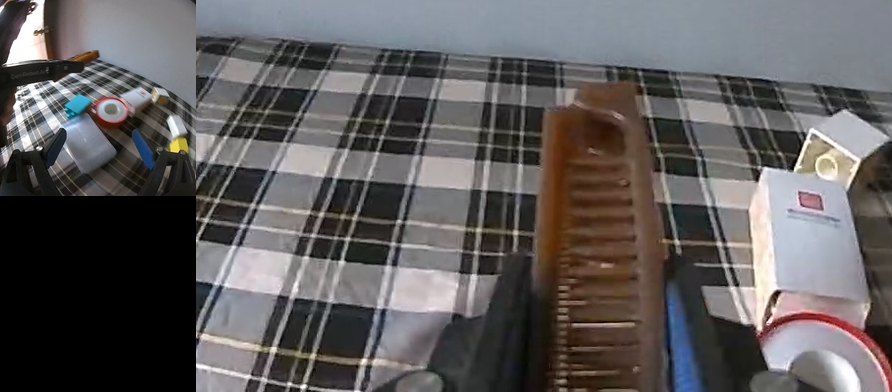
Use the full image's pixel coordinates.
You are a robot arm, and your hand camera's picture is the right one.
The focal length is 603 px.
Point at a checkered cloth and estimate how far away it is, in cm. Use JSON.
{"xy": [220, 237], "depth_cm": 20.9}
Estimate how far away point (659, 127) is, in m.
0.32
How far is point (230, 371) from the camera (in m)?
0.16
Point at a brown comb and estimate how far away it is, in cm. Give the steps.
Position in the image: (598, 296)
Opposite edges: (537, 297), (663, 303)
Size in pixels = sqrt((663 - 537)^2 + (303 - 297)^2) = 126 px
Physical size ≈ 2.5 cm
Distance = focal length * physical size / size in pixels = 603 * 2.5 / 126 = 12.0 cm
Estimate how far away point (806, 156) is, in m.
0.28
